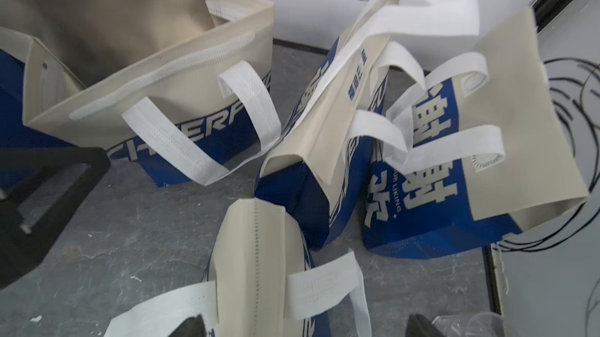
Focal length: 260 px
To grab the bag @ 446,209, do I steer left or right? right
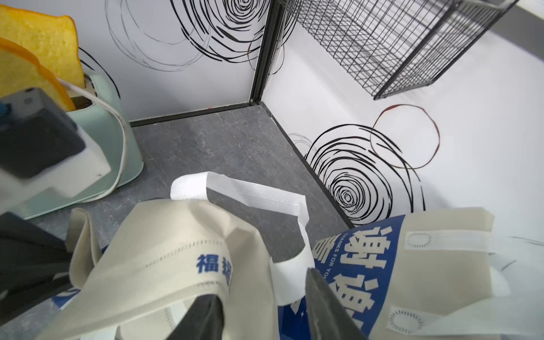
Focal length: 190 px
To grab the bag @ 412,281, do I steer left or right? right
